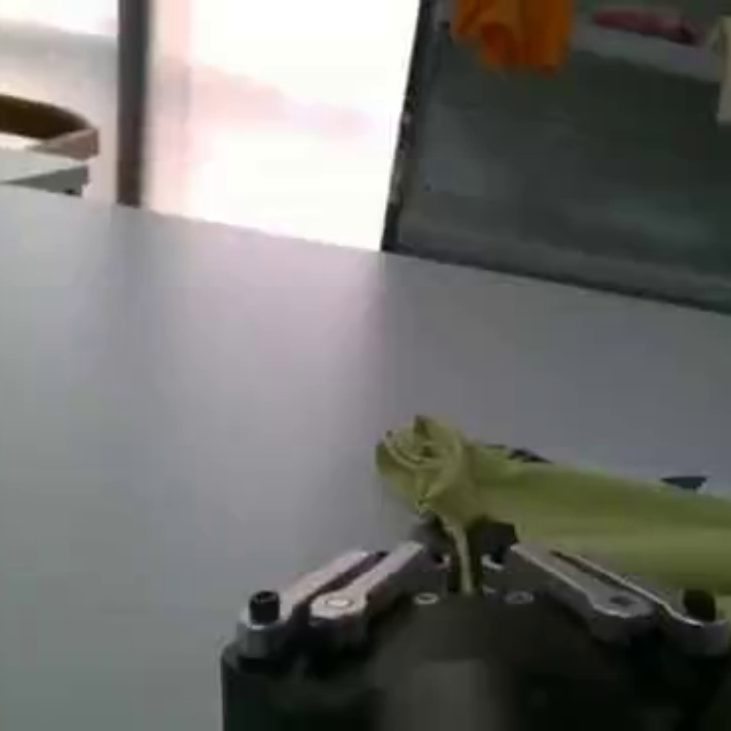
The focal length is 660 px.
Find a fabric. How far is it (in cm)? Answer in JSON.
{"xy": [527, 34], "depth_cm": 102.2}
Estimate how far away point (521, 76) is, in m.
1.40
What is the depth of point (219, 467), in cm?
24.8
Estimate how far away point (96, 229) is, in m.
0.52
